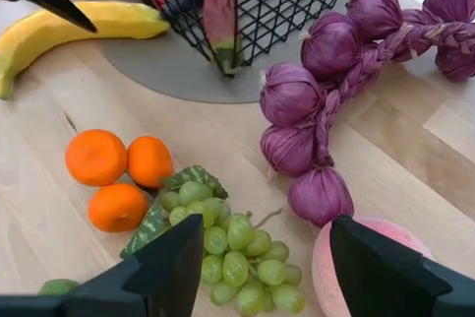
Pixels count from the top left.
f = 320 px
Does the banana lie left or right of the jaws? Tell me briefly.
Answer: Left, judging by the image.
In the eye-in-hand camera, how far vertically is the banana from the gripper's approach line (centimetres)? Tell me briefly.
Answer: A correction of 8.8 cm up.
